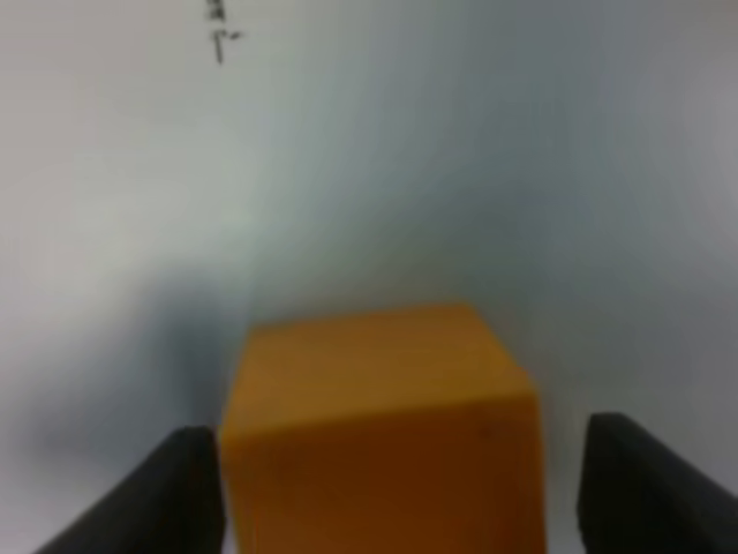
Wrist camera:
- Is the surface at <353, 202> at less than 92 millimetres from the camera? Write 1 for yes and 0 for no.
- 0
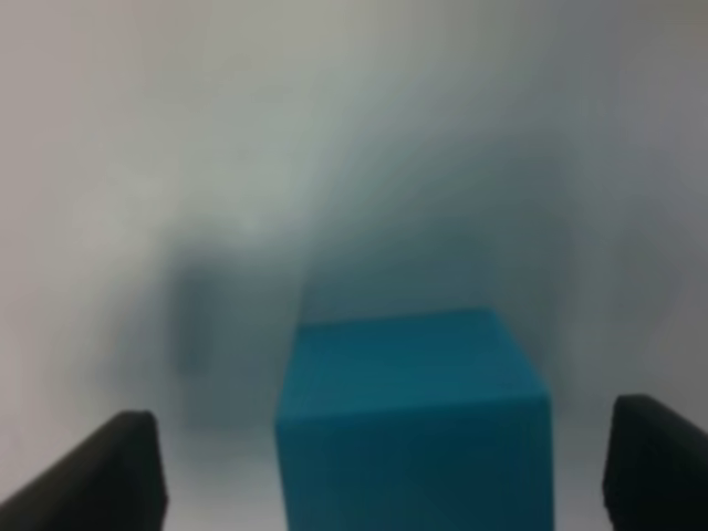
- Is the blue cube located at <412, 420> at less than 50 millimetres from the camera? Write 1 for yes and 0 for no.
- 0
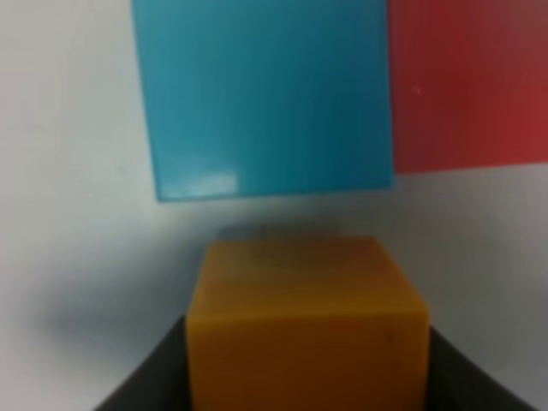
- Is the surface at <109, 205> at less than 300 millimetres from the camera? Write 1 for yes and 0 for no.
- 1
